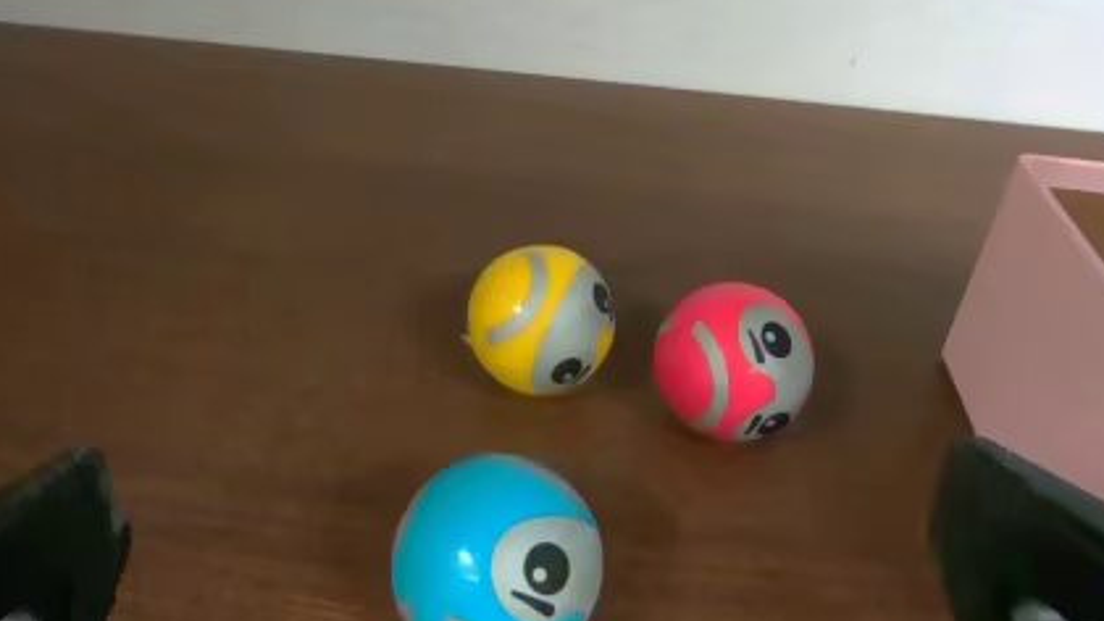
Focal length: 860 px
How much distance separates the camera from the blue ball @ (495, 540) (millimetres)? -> The blue ball @ (495, 540) sits about 221 millimetres away.
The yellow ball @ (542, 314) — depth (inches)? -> It's roughly 13 inches from the lens.
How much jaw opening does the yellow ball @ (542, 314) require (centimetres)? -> 6 centimetres or so.
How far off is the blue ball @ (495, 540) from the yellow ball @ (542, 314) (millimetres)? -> Approximately 110 millimetres.
